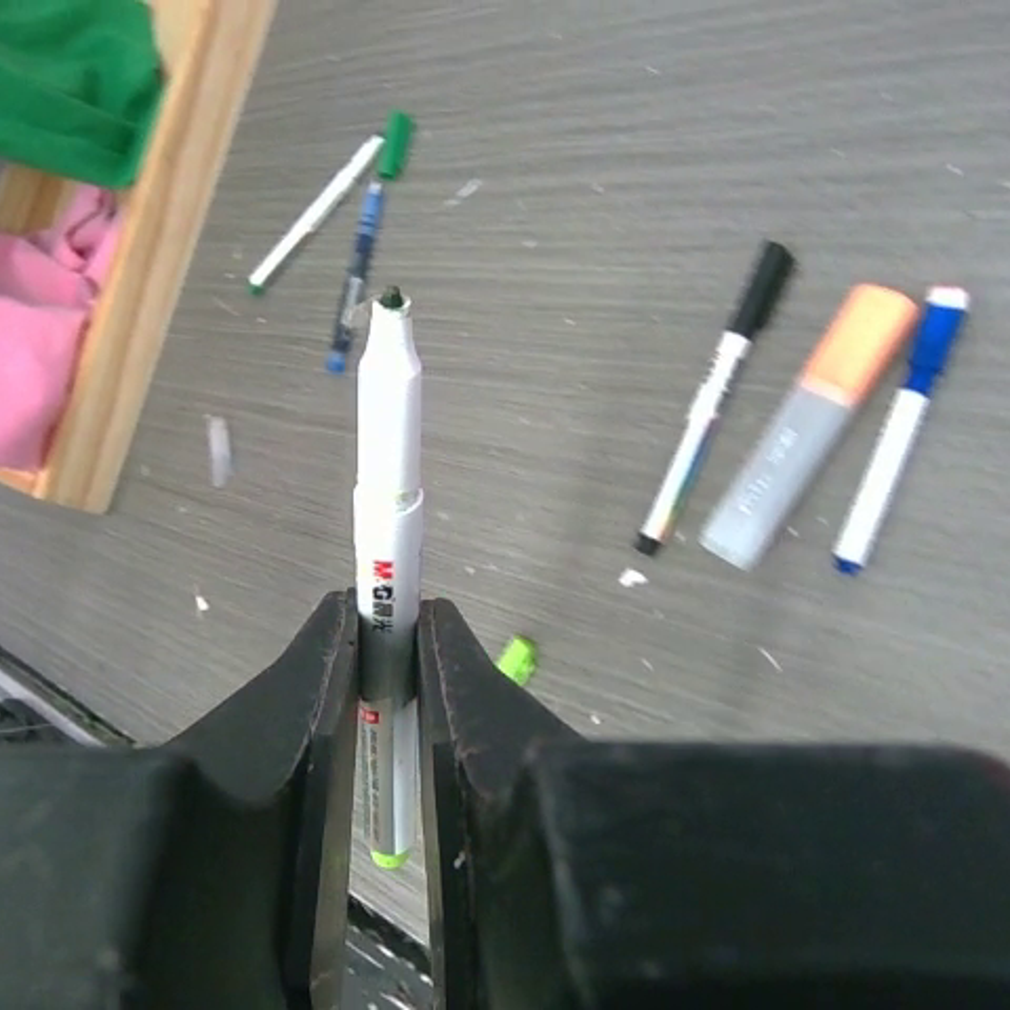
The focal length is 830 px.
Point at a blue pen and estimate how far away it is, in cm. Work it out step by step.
Pixel: (947, 304)
Opposite edges: (847, 574), (953, 288)
Size in the image = √((953 - 847)² + (574 - 288)²) = 305 px
Real size ≈ 11.1 cm
Depth = focal length × real size / size in the image = 830 × 11.1 / 305 = 30.2 cm
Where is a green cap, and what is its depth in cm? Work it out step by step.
Pixel: (400, 125)
Opposite edges: (386, 180), (403, 113)
Size in the image = √((403 - 386)² + (180 - 113)²) = 69 px
Real size ≈ 4.3 cm
Depth = focal length × real size / size in the image = 830 × 4.3 / 69 = 51.7 cm
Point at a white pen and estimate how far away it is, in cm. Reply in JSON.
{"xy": [386, 499], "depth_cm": 11.5}
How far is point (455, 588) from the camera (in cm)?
41.2
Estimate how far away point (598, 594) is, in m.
0.37
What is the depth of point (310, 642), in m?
0.12
